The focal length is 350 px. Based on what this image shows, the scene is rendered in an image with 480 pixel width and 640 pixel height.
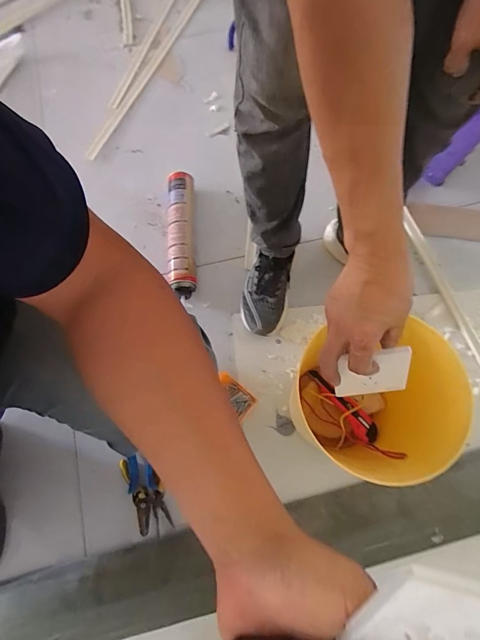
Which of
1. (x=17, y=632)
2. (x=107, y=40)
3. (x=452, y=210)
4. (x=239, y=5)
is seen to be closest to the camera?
(x=239, y=5)

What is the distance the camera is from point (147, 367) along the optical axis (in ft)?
0.85

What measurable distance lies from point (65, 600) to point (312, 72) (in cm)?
74.9

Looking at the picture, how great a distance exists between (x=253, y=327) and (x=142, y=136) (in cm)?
59.7

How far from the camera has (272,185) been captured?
56.7cm

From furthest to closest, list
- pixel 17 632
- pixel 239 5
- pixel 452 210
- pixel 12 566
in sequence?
pixel 452 210 → pixel 12 566 → pixel 17 632 → pixel 239 5

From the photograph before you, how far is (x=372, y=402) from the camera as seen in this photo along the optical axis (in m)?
0.66

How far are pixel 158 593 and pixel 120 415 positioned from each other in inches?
17.36

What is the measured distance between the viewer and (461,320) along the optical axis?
2.478ft

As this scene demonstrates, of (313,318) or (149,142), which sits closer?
(313,318)

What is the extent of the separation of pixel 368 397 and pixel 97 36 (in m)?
1.19

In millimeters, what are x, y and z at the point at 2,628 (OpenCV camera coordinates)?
(-350, 456, 517)

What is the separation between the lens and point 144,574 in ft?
1.85

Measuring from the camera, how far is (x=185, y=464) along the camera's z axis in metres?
0.26

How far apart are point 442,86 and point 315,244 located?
1.400ft

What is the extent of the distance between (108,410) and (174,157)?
31.45 inches

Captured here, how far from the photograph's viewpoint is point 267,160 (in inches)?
20.34

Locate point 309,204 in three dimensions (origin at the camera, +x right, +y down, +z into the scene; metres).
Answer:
(0.171, -0.284, 0.858)

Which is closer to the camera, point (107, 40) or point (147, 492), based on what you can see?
point (147, 492)

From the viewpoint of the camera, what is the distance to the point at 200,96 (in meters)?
0.94

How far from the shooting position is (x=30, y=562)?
62.7 centimetres

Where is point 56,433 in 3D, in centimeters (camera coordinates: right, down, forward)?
(-36.6, 22.6, 70.0)
